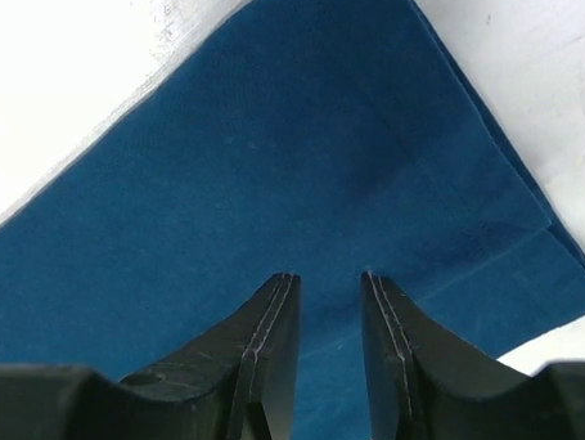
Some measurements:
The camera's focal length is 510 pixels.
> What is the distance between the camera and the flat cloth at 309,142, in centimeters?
approx. 16.8 centimeters
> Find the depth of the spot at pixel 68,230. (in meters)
approx. 0.183 meters
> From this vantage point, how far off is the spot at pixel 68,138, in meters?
approx. 0.163 meters
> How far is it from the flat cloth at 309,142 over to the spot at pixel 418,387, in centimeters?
approx. 11.4 centimeters
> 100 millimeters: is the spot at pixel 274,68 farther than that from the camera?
yes
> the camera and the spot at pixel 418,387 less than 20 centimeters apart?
yes
